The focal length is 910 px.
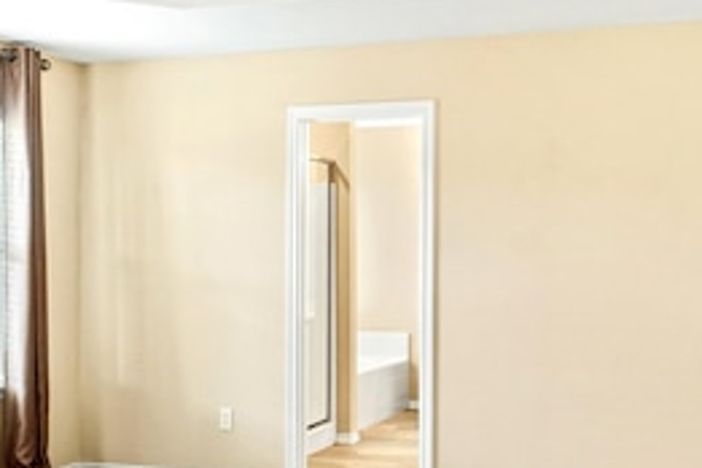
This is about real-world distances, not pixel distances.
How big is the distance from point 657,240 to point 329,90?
6.67 ft

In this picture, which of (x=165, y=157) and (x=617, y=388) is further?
(x=165, y=157)

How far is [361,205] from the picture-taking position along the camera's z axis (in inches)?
334

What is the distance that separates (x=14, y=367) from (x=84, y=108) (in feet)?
5.42

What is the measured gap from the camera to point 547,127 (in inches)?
188

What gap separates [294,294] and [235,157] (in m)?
0.89

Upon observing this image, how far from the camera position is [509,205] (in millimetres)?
4826

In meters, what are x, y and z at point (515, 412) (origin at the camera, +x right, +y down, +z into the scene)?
(0.89, 0.96, 4.77)

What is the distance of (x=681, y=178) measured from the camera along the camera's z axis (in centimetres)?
448

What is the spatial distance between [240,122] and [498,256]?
1.75 metres

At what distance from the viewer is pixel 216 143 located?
5514mm

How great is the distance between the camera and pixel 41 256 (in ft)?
17.2

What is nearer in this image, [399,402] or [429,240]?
[429,240]

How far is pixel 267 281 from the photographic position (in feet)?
17.6

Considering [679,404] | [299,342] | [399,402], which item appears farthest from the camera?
[399,402]

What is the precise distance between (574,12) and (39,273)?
320 centimetres

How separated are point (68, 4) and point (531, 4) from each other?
2.20 m

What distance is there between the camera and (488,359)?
15.9ft

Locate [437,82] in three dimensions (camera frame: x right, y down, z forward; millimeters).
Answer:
(486, -837, 5009)

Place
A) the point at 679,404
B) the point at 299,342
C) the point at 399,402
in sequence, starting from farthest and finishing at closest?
the point at 399,402
the point at 299,342
the point at 679,404

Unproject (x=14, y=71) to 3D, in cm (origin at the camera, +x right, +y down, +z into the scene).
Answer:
(-180, -88, 517)

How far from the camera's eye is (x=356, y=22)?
4702mm
